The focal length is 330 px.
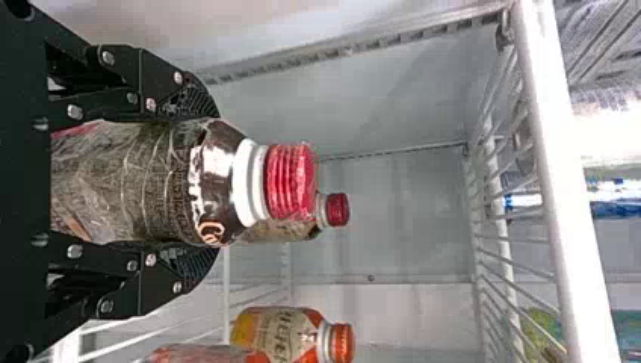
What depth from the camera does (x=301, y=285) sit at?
51.0 centimetres

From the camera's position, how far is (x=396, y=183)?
0.500 meters

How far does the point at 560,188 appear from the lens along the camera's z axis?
127 millimetres

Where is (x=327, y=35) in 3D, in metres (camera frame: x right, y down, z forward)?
(0.001, -0.092, 0.209)

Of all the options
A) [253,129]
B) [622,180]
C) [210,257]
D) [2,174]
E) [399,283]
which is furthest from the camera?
[399,283]

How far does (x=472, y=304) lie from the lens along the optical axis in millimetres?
431

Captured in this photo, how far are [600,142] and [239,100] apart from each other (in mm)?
251

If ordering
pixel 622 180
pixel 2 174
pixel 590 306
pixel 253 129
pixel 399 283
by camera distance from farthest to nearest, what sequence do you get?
1. pixel 399 283
2. pixel 253 129
3. pixel 622 180
4. pixel 590 306
5. pixel 2 174

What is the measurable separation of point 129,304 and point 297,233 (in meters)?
0.252

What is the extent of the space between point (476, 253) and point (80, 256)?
43.5cm

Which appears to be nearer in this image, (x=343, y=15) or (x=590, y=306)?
(x=590, y=306)

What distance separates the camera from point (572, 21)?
0.204m

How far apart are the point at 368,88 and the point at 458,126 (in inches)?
6.37

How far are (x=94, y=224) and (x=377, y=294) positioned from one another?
402 millimetres

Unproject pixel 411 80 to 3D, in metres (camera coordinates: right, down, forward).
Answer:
(0.071, -0.081, 0.268)

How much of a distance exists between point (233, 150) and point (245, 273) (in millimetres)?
451

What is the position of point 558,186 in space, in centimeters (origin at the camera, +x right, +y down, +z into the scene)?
(9.1, 0.3, 12.8)

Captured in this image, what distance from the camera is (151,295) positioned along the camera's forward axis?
0.401 ft

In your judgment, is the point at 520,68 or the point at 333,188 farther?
the point at 333,188

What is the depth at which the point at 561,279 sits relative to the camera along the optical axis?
0.125 meters

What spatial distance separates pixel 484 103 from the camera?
0.288m

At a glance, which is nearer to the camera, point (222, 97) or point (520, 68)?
point (520, 68)

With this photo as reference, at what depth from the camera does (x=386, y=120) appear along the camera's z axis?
0.358m
